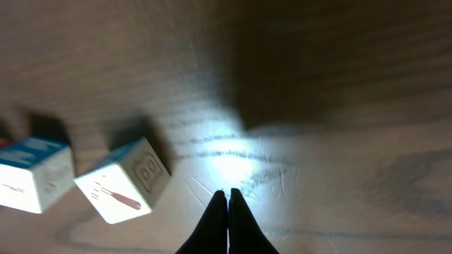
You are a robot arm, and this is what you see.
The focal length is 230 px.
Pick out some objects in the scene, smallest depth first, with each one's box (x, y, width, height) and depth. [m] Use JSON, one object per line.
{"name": "white toy block", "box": [75, 138, 95, 86], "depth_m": 0.108}
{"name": "white toy block", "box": [0, 136, 74, 77], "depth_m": 0.119}

